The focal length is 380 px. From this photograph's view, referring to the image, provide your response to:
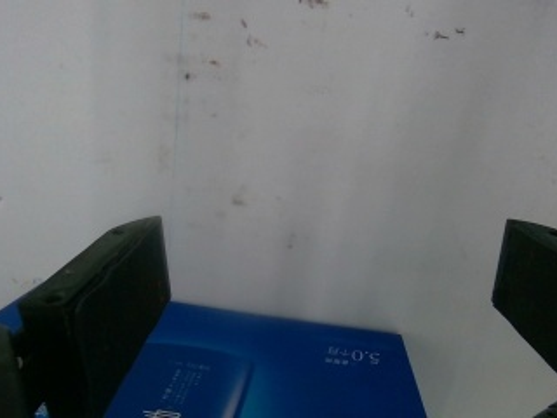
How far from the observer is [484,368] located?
0.826 ft

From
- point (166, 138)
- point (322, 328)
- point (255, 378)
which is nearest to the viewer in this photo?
point (255, 378)

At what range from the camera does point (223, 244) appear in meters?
0.241

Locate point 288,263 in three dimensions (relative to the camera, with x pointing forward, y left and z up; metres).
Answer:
(0.241, -0.006, -0.035)

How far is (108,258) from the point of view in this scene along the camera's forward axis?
0.237 ft

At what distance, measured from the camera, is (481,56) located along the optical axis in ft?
0.635

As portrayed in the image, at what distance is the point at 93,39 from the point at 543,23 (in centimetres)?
23.9

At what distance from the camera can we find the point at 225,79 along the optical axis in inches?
8.28

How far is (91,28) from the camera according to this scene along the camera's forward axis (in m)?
0.209

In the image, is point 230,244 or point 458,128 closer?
point 458,128

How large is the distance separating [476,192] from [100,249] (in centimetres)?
20.6

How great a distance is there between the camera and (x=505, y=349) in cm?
24.6

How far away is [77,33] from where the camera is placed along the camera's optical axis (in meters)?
0.211

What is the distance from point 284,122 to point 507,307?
6.11 inches

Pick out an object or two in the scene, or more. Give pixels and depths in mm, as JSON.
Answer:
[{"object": "blue box", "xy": [272, 370], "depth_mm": 208}]

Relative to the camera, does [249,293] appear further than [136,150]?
Yes

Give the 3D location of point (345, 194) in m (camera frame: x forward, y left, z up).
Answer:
(0.223, -0.040, 0.009)

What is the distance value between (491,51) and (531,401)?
23.8cm
